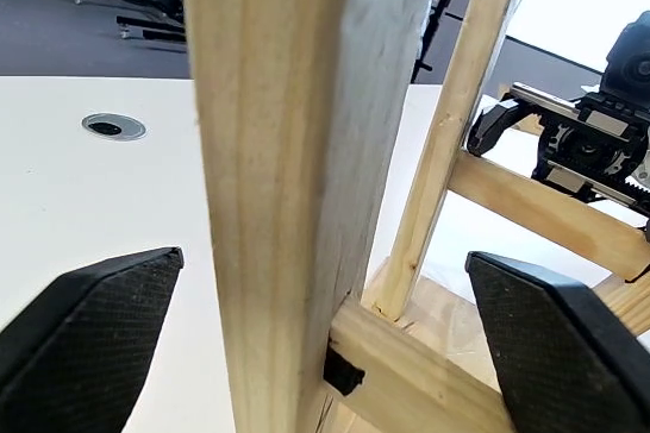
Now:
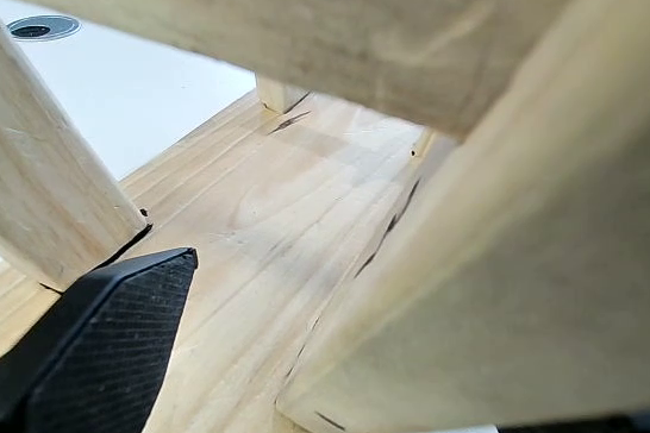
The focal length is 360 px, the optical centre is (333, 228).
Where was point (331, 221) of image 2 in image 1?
hidden
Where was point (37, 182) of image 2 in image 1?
hidden
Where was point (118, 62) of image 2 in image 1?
[175, 169]
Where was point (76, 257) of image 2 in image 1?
hidden
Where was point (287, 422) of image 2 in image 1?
out of view
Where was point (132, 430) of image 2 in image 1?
on the gripper
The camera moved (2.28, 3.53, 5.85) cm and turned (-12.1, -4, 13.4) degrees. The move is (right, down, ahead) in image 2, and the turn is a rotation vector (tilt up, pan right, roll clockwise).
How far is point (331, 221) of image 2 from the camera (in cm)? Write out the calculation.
In image 1: hidden, so can't triangulate
Depth by eye ~ 16.3 cm
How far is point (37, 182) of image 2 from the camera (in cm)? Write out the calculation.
In image 1: hidden, so can't triangulate
Depth by eye ~ 10.7 cm
